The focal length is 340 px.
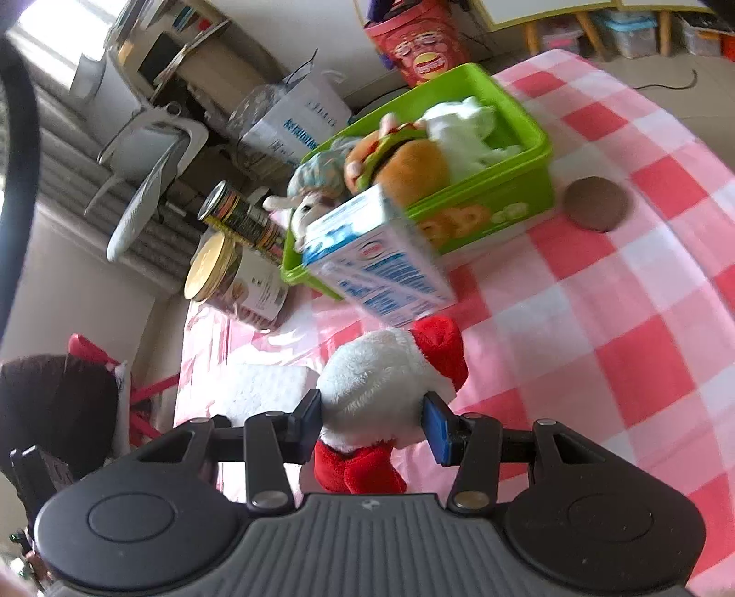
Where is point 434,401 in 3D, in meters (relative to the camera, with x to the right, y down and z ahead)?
(0.024, 0.030, 0.121)

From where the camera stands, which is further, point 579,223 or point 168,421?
point 168,421

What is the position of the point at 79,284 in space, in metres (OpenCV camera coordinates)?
(-1.407, -0.168, 1.209)

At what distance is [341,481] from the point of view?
129 mm

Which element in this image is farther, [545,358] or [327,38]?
[327,38]

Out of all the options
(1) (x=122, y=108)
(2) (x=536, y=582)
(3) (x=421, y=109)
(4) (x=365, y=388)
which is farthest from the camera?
(1) (x=122, y=108)

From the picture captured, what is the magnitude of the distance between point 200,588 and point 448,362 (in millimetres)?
130

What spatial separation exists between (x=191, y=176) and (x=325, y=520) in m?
1.857

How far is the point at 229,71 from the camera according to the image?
1.007m

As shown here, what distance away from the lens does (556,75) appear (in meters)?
0.293

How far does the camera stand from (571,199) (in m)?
0.225

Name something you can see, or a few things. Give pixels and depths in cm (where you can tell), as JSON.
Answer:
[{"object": "red Santa hat", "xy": [377, 381], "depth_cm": 13.0}, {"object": "burger plush", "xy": [404, 161], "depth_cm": 21.4}, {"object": "green bin", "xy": [506, 193], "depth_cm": 22.8}, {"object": "blue-and-white milk carton", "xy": [381, 271], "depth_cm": 22.4}, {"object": "brown disc", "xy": [595, 202], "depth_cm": 21.1}, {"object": "sponge", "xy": [267, 391]}]

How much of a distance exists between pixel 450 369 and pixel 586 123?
29.4cm

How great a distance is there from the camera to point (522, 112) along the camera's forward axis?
21.1cm

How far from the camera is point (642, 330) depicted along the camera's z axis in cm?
16.5

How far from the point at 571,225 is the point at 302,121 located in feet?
3.323

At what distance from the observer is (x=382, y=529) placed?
50 millimetres

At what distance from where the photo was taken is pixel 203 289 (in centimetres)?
32.0
